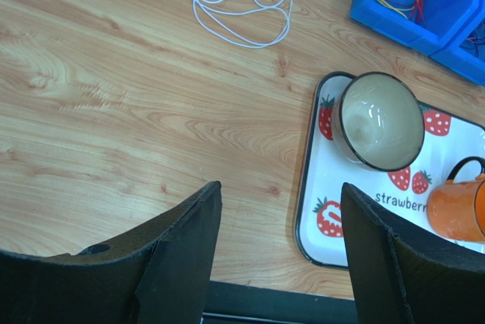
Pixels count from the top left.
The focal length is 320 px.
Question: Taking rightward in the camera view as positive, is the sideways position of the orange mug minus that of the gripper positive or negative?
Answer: positive

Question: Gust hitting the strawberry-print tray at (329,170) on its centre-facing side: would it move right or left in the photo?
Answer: right

